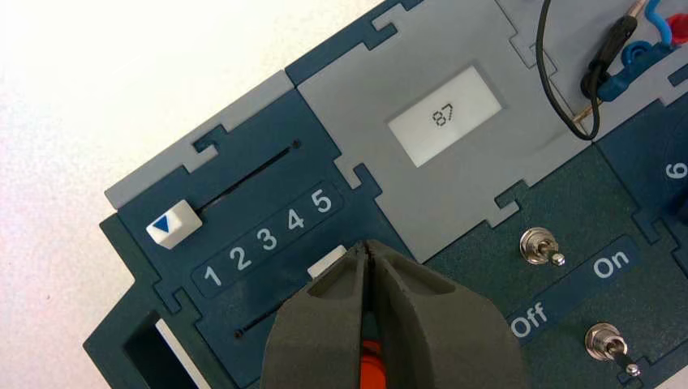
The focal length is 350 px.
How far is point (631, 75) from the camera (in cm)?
13.7
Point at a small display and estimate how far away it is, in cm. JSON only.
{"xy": [440, 119], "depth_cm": 16.1}
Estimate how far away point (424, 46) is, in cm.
16.1
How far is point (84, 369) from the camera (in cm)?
24.2
